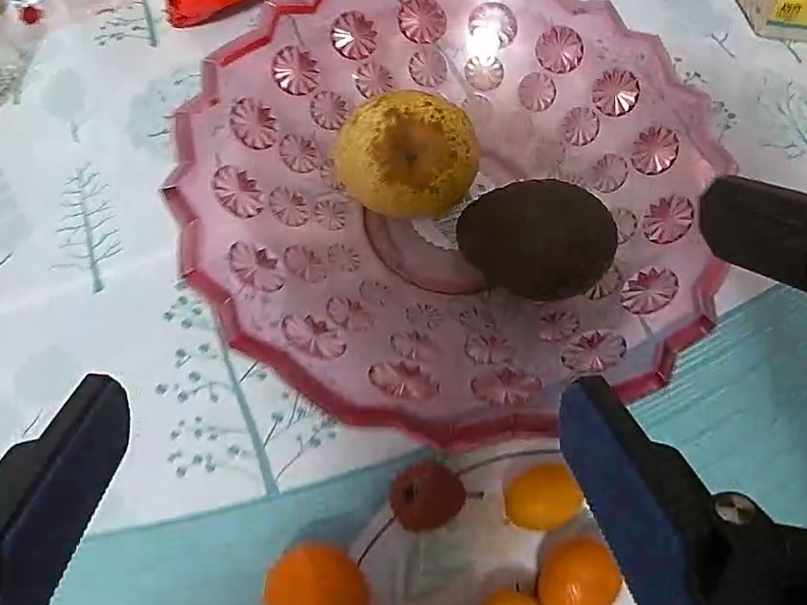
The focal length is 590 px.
The width across the yellow pear seen at <407, 150> works out to 69 mm.
Between the orange seen at <316, 590> and the yellow pear seen at <407, 150>, the one closer to the camera is the orange.
The orange seen at <316, 590> and the yellow pear seen at <407, 150> are 199 mm apart.
